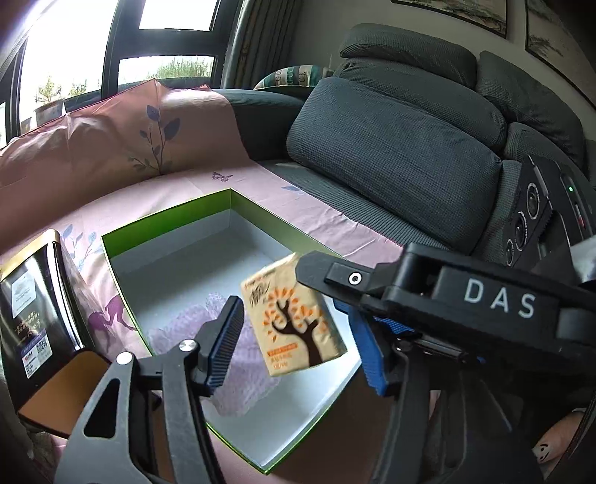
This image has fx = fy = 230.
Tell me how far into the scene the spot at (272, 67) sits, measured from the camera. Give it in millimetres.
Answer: Roughly 1002 mm.
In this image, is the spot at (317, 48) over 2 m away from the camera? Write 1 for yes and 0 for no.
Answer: 0
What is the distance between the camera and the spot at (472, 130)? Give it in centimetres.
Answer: Roughly 50.8 cm.
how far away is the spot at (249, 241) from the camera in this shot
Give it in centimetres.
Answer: Roughly 33.9 cm.
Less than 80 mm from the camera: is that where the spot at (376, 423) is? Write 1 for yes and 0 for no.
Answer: 0
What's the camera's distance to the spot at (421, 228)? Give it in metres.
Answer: Roughly 0.550 m.
